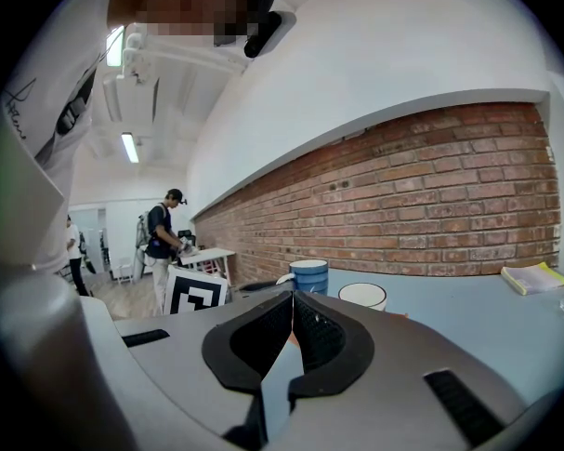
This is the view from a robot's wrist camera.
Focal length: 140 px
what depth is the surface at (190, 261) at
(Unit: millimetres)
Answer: 1357 millimetres
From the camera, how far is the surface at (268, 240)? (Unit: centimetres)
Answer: 112.2 centimetres
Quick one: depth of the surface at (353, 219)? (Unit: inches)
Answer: 24.3 inches
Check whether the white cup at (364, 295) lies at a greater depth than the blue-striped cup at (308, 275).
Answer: no
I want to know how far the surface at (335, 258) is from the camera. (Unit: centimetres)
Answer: 70.3 centimetres
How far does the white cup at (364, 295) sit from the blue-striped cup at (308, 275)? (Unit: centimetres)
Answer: 10.2 centimetres
